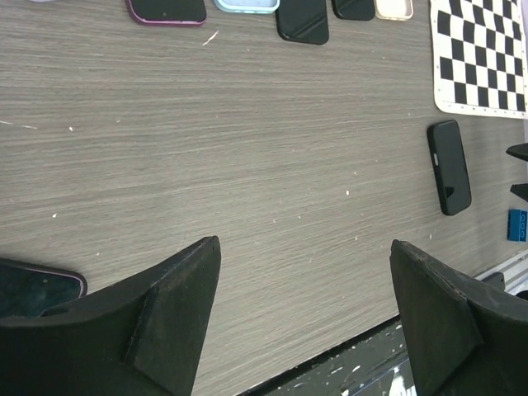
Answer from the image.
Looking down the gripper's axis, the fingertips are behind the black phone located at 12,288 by 4 centimetres.
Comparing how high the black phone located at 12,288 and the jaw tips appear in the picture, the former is lower.
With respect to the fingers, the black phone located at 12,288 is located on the left.
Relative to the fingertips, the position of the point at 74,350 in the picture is lower.
